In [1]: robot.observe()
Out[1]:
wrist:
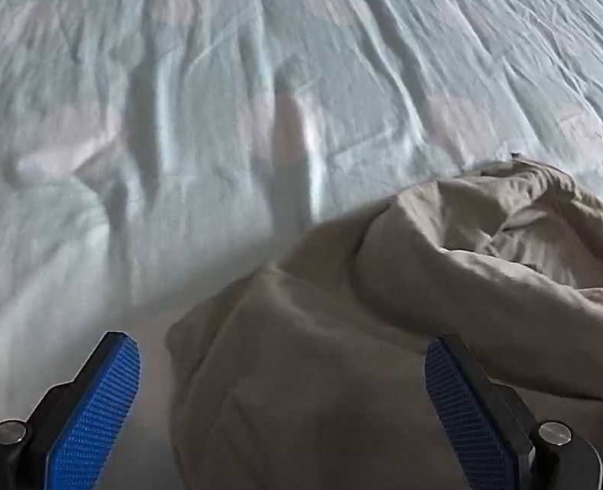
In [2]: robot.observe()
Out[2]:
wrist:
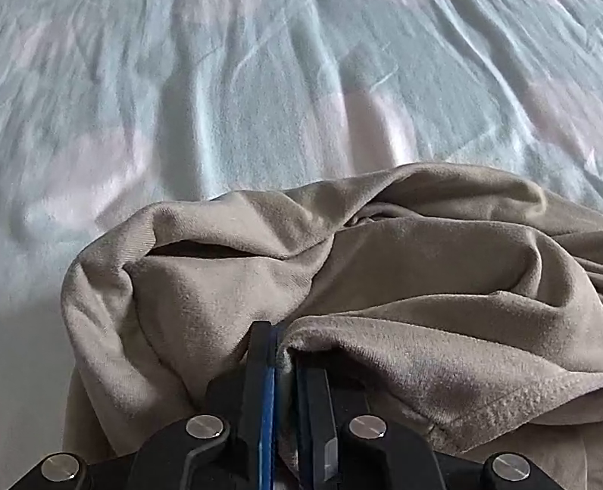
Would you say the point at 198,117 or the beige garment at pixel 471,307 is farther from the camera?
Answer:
the point at 198,117
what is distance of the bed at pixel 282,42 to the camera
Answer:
29 cm
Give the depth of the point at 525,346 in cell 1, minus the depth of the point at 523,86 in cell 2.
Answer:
-9 cm
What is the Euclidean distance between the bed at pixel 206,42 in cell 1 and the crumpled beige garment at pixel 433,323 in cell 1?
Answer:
29 cm
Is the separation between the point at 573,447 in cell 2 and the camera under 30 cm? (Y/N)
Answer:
Y
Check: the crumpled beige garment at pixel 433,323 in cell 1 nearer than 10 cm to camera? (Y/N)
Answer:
N
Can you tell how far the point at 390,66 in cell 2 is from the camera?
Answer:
28 cm
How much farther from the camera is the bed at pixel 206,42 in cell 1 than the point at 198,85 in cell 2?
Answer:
9 cm
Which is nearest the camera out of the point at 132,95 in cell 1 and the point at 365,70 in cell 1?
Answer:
the point at 132,95 in cell 1
